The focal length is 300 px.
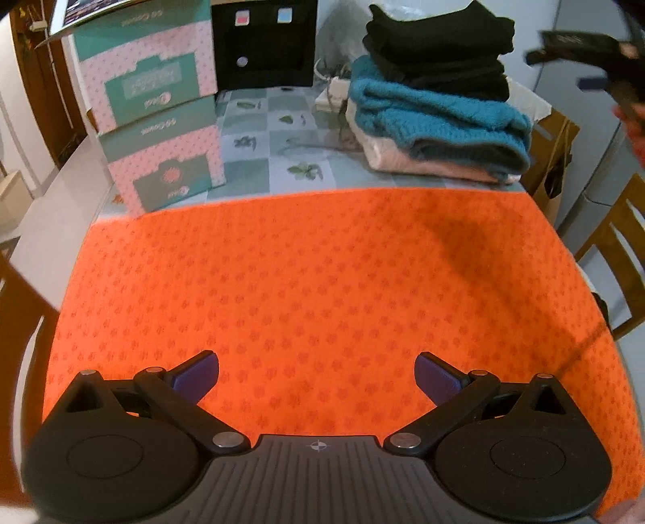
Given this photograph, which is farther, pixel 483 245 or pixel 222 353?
pixel 483 245

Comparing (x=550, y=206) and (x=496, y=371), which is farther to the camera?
(x=550, y=206)

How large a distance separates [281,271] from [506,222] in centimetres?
37.7

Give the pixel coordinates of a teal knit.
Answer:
(440,111)

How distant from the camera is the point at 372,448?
0.194 feet

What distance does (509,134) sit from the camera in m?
0.382

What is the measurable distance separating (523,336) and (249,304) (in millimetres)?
332

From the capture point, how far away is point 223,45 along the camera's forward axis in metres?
0.578

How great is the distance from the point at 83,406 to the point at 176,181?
389mm

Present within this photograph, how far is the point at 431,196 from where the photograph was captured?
448mm

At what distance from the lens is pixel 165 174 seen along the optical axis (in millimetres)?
369

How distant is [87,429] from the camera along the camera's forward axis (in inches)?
2.05

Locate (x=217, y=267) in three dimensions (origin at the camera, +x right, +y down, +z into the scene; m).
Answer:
(-0.119, -0.016, 0.346)

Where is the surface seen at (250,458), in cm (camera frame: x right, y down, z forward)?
(-1.4, 3.8, 5.5)

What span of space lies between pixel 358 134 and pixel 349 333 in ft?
1.284

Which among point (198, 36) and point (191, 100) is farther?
point (191, 100)

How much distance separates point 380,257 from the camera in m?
0.367

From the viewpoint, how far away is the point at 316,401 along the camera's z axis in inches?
10.41

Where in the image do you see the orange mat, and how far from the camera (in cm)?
(315, 274), 34.8 cm
